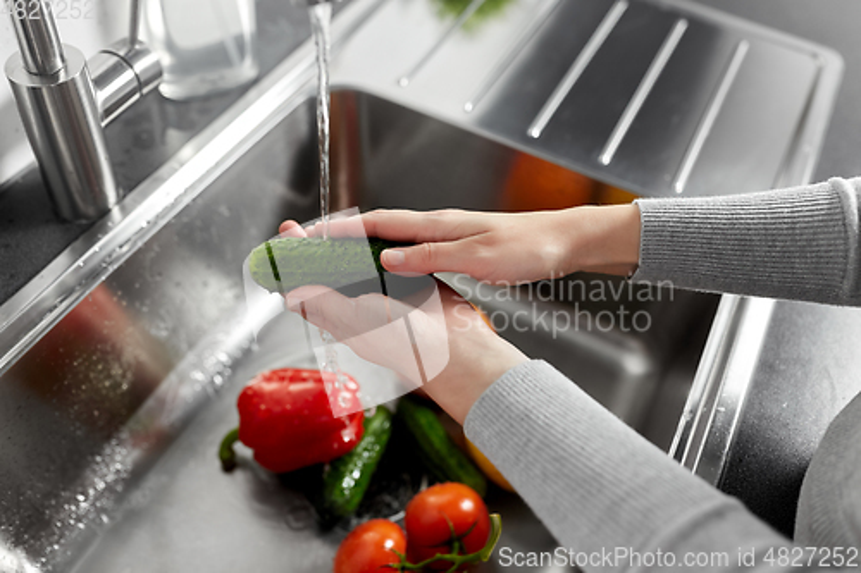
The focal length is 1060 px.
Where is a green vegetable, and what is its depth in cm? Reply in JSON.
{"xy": [315, 262], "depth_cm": 73.3}
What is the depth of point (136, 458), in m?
0.860
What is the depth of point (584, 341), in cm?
96.0
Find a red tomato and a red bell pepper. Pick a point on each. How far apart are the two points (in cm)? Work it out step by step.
Red tomato: at (439, 518), depth ≈ 75.7 cm
Red bell pepper: at (295, 420), depth ≈ 82.9 cm
Offset in the image plane ≈ 12.8 cm
Depth offset = 82.9 - 75.7 = 7.2 cm
Straight-line distance = sqrt(offset in the image plane^2 + depth offset^2) = sqrt(12.8^2 + 7.2^2) = 14.7 cm
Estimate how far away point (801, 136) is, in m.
0.944
